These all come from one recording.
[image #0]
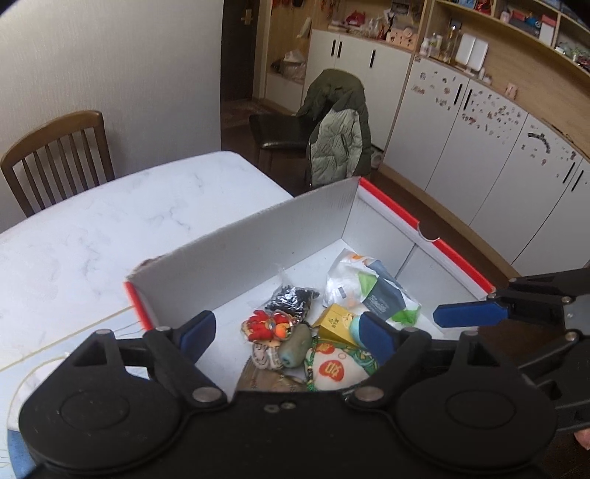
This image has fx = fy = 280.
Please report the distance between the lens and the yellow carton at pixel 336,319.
27.4 centimeters

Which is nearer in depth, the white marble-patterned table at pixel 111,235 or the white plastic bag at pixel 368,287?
the white plastic bag

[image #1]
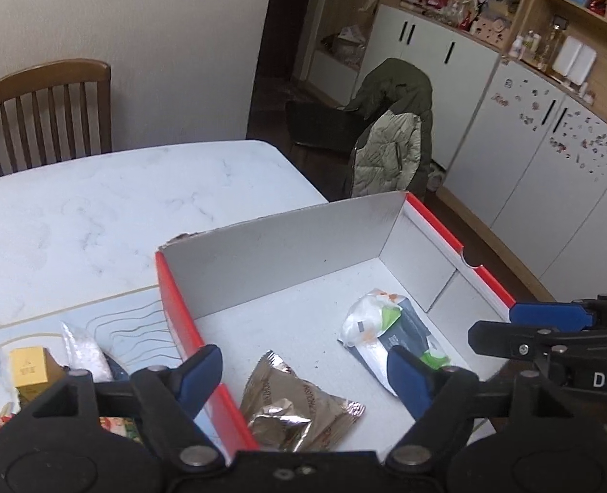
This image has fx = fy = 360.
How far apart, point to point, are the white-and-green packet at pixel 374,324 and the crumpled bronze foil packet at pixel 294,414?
13.0 centimeters

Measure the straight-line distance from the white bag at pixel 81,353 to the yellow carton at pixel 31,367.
6.3 centimeters

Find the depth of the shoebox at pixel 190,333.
22.1 centimeters

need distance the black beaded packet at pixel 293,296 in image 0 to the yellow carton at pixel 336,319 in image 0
5.1 centimeters

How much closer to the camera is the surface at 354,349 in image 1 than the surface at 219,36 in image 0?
52.6 centimeters

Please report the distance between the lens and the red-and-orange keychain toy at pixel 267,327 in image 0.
24.4 centimeters

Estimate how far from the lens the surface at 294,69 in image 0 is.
223.6 centimeters

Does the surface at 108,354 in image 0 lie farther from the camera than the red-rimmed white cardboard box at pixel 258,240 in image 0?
no

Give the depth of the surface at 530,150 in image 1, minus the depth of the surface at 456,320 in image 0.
135.2 centimeters

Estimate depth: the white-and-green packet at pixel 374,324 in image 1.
34.6 centimeters

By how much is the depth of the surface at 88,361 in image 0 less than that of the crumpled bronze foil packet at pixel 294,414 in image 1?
18.8 centimeters

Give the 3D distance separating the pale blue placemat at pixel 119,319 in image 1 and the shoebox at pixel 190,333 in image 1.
15.7 centimeters

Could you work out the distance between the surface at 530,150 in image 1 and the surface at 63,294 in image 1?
190.9 centimeters

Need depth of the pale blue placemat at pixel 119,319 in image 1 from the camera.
32.8 centimeters

